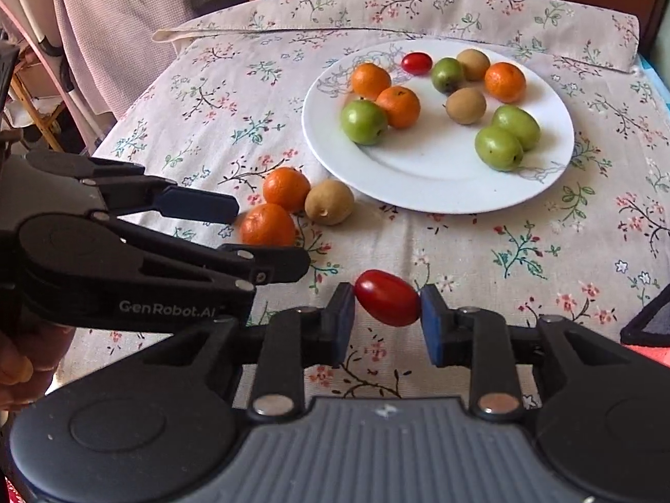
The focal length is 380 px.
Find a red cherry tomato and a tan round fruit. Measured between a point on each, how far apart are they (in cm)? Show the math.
Red cherry tomato: at (417, 61), depth ≈ 30.7 cm
Tan round fruit: at (329, 203), depth ≈ 21.3 cm
Difference in the image plane ≈ 13.2 cm
Depth difference = 30.7 - 21.3 = 9.4 cm
Distance = √(difference in the image plane² + depth difference²) = √(13.2² + 9.4²) = 16.2 cm
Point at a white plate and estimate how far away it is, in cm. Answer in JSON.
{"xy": [426, 166], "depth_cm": 25.0}
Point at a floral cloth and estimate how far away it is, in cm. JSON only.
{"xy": [594, 247], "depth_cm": 21.3}
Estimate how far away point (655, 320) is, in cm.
17.4
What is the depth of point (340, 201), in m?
0.216
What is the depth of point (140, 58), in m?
0.528
